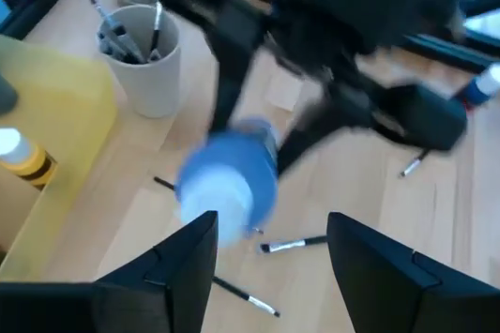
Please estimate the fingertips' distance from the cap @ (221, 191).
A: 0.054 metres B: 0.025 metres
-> B
